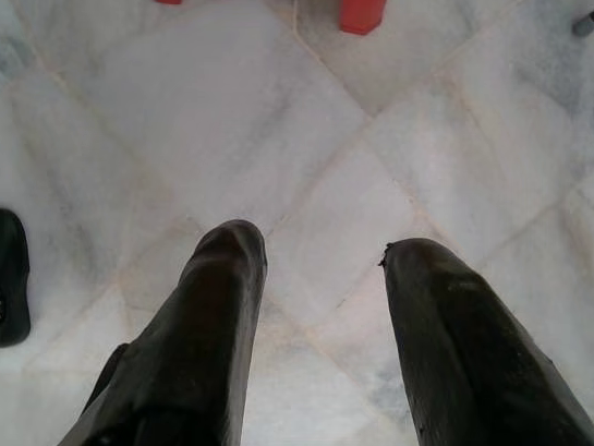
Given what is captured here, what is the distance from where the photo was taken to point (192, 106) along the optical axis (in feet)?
2.080

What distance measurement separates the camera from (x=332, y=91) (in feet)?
2.131

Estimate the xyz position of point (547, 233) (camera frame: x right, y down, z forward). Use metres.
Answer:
(0.397, 0.018, 0.698)

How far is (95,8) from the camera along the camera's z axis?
62.0cm

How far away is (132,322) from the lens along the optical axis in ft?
2.105

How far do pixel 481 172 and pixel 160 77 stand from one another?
1.635 ft

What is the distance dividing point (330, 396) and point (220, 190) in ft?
1.155

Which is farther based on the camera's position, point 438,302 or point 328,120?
point 328,120

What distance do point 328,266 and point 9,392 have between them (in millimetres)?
504

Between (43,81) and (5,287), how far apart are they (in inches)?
11.57

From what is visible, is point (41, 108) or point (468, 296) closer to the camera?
point (468, 296)

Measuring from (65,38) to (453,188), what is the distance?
60.7 cm

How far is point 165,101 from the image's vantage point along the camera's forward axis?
2.071ft

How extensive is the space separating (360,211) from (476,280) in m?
0.589

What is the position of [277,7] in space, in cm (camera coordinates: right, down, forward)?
(-2.8, -31.2, 63.8)

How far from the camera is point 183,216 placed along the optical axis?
2.096ft

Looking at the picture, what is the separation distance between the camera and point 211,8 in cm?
63.1

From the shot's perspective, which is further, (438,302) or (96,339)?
(96,339)

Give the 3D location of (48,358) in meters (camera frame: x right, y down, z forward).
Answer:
(-0.365, 0.199, 0.636)

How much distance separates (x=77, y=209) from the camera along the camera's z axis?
629mm

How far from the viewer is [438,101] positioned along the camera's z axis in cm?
66.6
